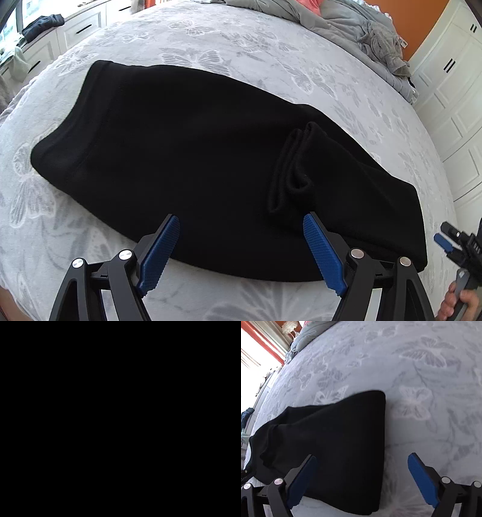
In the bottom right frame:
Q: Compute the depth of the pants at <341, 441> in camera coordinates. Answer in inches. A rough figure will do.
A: approximately 7 inches
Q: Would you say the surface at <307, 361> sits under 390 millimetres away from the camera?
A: no
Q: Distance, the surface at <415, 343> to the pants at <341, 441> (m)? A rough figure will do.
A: approximately 0.28 metres
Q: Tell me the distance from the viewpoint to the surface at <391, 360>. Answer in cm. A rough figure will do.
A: approximately 26 centimetres
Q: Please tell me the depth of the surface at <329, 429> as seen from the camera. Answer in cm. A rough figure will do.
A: approximately 21 centimetres
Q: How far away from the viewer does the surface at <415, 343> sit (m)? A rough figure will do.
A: approximately 0.25 metres
